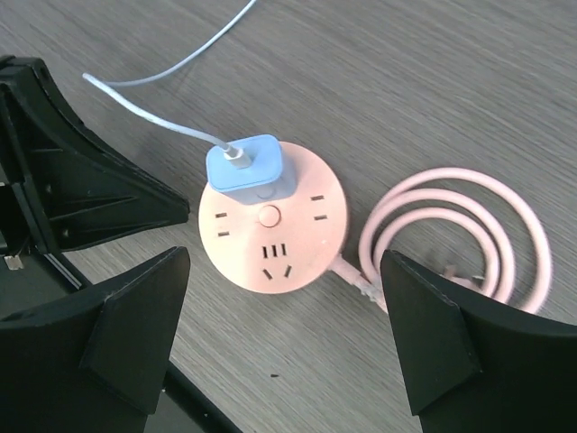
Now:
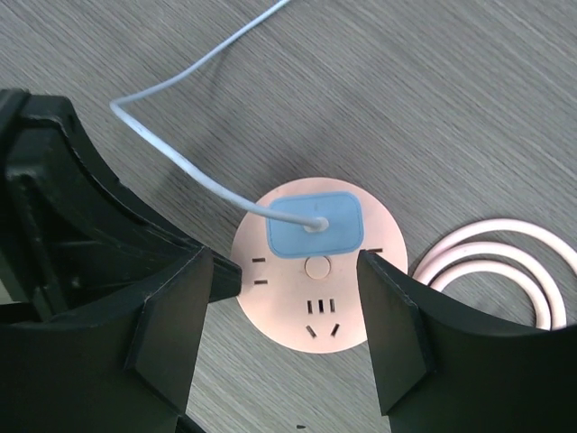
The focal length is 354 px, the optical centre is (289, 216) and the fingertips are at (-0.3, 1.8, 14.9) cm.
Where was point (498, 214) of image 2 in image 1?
[439, 164]
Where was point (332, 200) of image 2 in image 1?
[257, 142]
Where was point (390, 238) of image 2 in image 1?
[329, 186]
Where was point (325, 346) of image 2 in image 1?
[280, 287]
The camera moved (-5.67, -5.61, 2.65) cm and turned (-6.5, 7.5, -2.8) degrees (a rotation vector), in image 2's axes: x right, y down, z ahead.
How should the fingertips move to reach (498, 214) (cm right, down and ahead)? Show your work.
Match in image 1: (439, 164)
Lens distortion: small
With the camera's turn undone = (439, 164) rotated by (6.5, -7.5, 2.8) degrees = (393, 132)
Shift in x = 393 - 498 = -105 px
Pixels from centre = 393 - 289 = 104 px
Depth = (focal length × move right - pixels from centre × move ahead) / shift = (354 × (-5.67) - 104 × 2.65) / (-105) = (-2007.18 - 275.6) / (-105) = -2282.78 / (-105) = 21.7 cm
Right of the camera = (x - centre x) × depth / focal length = (498 - 289) × 21.7 / 354 = 12.8 cm
Down from the camera = (y - centre y) × depth / focal length = (214 - 216) × 21.7 / 354 = -0.1 cm
From the fingertips = (right, down, depth) - fingertips = (12.8, -0.1, 21.7) - (-0.3, 1.8, 14.9) = (13.1, -1.9, 6.8) cm
Is that point where the fingertips would close? no
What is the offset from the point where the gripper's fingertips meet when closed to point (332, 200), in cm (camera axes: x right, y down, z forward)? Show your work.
Match in image 1: (257, 142)
Lens distortion: small
With the camera's turn undone = (257, 142) rotated by (6.5, -7.5, 2.8) degrees = (213, 94)
Shift in x = 213 - 332 = -119 px
Pixels from centre = 213 - 289 = -76 px
Depth = (focal length × move right - pixels from centre × move ahead) / shift = (354 × (-5.67) - (-76) × 2.65) / (-119) = (-2007.18 - (-201.4)) / (-119) = -1805.78 / (-119) = 15.2 cm
Right of the camera = (x - centre x) × depth / focal length = (332 - 289) × 15.2 / 354 = 1.8 cm
Down from the camera = (y - centre y) × depth / focal length = (200 - 216) × 15.2 / 354 = -0.7 cm
From the fingertips = (right, down, depth) - fingertips = (1.8, -0.7, 15.2) - (-0.3, 1.8, 14.9) = (2.1, -2.5, 0.3) cm
Is that point where the fingertips would close? no
